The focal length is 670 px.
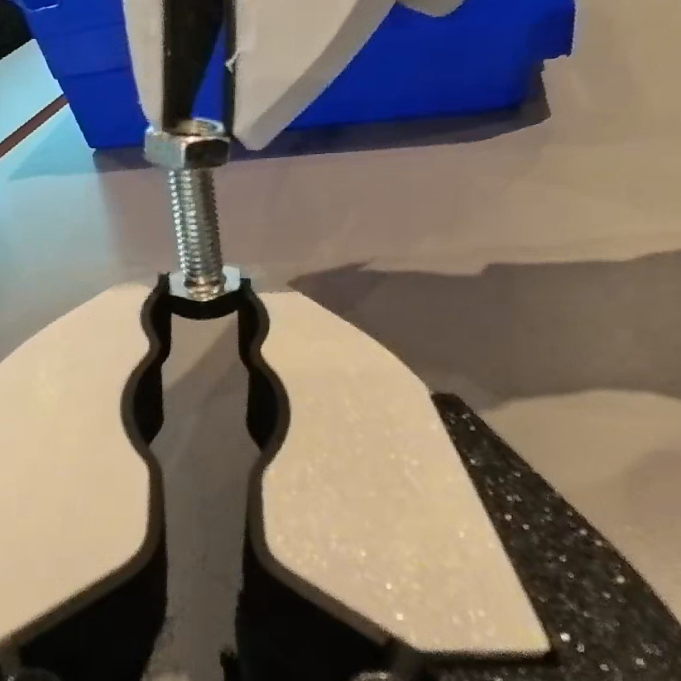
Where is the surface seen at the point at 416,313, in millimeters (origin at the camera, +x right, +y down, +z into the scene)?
(25, -10, 262)

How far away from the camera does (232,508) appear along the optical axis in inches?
7.87

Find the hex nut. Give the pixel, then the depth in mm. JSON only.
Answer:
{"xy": [185, 149], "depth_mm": 104}

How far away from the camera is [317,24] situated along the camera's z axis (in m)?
0.10

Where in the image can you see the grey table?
[609,522]

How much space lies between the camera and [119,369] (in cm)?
9.4

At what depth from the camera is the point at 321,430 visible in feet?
0.30

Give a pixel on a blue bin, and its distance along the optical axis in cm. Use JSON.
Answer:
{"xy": [437, 66], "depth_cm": 36.5}

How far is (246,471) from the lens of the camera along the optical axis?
0.21 metres

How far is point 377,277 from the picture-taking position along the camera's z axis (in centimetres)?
28.1

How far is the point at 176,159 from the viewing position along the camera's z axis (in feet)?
0.34

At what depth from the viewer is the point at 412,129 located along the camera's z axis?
0.38m

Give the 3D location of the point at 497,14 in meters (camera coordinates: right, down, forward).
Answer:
(0.070, -0.158, 0.343)

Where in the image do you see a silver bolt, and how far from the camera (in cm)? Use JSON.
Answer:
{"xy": [189, 221], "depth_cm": 11.3}
